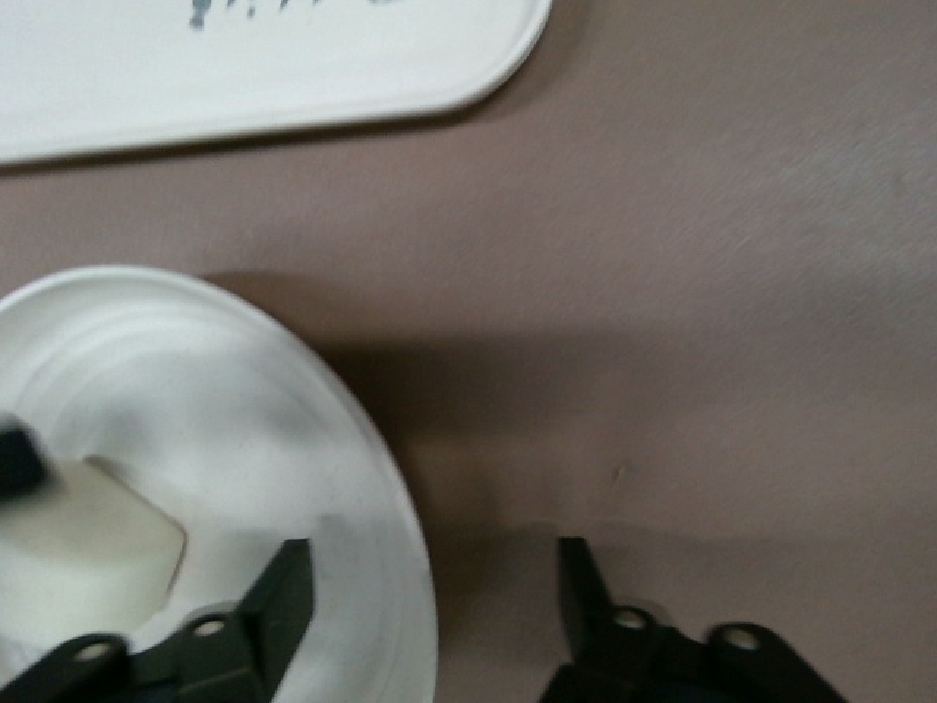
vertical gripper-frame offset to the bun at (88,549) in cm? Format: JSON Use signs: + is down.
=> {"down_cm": -0.2}
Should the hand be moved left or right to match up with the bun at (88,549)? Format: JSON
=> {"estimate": "left"}
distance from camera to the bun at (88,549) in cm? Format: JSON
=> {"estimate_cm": 16.5}
